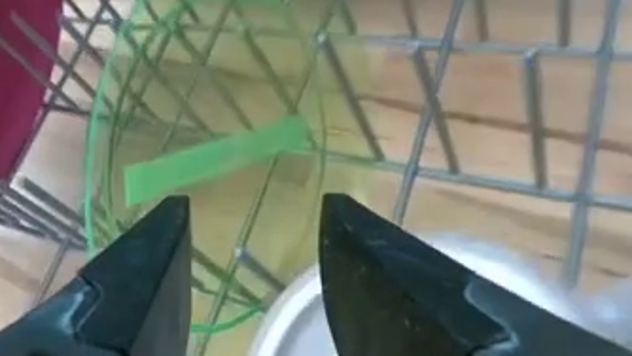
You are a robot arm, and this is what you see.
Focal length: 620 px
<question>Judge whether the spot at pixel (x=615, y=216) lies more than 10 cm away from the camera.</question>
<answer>yes</answer>
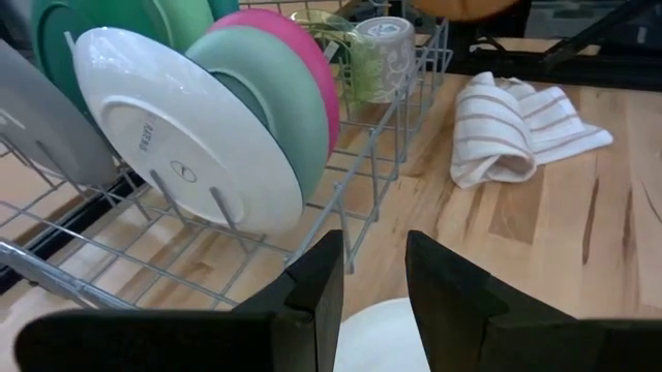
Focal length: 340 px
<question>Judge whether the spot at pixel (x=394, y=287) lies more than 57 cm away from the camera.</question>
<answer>no</answer>
